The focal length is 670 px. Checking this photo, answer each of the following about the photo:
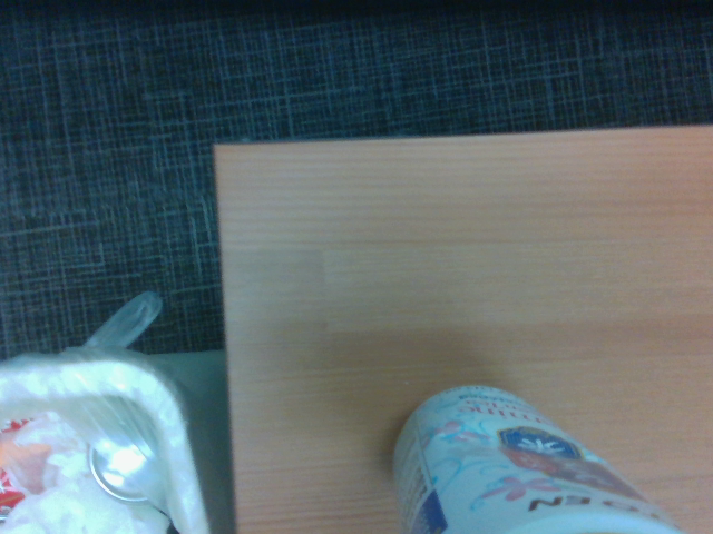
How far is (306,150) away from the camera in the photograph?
242 millimetres

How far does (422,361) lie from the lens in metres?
0.247

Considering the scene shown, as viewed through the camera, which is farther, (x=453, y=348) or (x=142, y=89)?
(x=142, y=89)

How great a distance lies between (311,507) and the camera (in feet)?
0.809

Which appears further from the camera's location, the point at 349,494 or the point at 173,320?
the point at 173,320

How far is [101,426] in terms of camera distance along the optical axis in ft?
1.086

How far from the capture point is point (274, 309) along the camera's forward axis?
244 mm

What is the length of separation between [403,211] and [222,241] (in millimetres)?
66

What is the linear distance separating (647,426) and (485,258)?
3.40 inches

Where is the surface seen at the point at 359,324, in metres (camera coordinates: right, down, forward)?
(0.001, 0.023, 0.245)

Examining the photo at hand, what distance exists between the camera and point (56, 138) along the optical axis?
68.4 centimetres

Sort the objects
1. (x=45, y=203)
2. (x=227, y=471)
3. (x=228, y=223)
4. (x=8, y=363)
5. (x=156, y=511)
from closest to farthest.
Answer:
(x=228, y=223) → (x=8, y=363) → (x=227, y=471) → (x=156, y=511) → (x=45, y=203)

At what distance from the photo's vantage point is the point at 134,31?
684mm

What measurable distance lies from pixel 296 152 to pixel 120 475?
0.216 meters

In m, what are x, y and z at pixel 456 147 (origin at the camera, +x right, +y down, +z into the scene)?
(0.036, -0.041, 0.244)

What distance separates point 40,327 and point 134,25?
1.046 ft

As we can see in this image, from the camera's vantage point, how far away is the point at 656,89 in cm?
70.6

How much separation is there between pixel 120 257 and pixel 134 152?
0.350 feet

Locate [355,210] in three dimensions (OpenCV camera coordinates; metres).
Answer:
(-0.001, -0.018, 0.244)

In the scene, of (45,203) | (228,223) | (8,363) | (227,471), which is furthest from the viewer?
(45,203)

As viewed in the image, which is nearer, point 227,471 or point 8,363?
point 8,363

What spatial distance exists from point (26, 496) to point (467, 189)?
346 mm

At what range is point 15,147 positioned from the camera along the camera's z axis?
683mm
